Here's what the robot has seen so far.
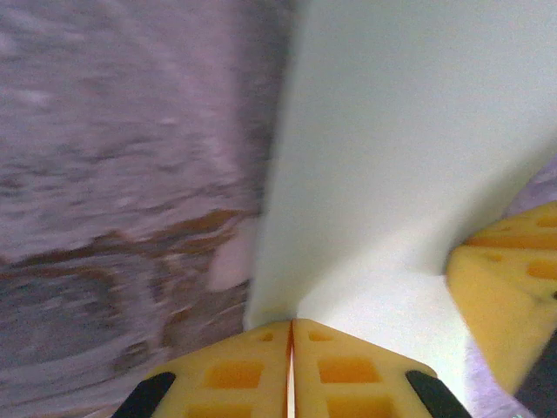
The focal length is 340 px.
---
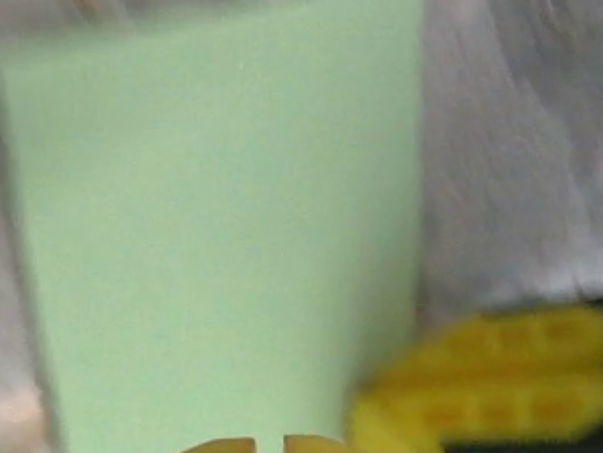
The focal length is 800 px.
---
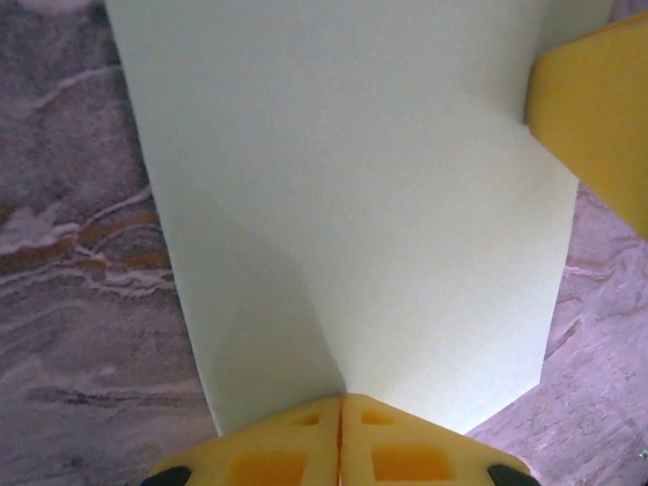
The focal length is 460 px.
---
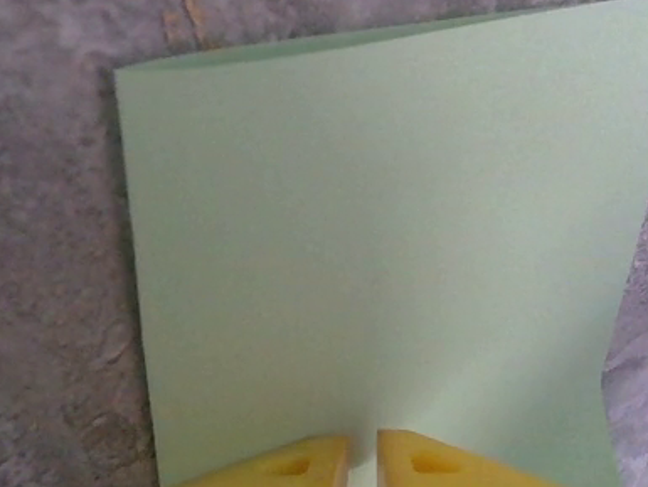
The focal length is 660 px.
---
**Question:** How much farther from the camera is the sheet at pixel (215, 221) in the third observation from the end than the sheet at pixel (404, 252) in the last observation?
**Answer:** 0.065 m

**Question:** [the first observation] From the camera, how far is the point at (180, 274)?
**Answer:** 0.069 m

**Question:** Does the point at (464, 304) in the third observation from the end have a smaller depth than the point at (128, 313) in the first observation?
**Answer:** no

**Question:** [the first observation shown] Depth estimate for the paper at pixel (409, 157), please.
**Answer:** 0.084 m

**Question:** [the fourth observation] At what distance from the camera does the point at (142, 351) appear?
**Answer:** 0.066 m

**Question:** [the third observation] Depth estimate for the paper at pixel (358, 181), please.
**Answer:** 0.073 m

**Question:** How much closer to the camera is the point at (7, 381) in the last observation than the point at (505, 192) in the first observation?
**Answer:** 0.057 m

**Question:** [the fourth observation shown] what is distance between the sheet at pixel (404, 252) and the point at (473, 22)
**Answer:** 0.028 m

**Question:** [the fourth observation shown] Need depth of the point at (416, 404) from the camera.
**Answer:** 0.099 m

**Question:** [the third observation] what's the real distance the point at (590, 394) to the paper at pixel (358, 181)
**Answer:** 0.163 m

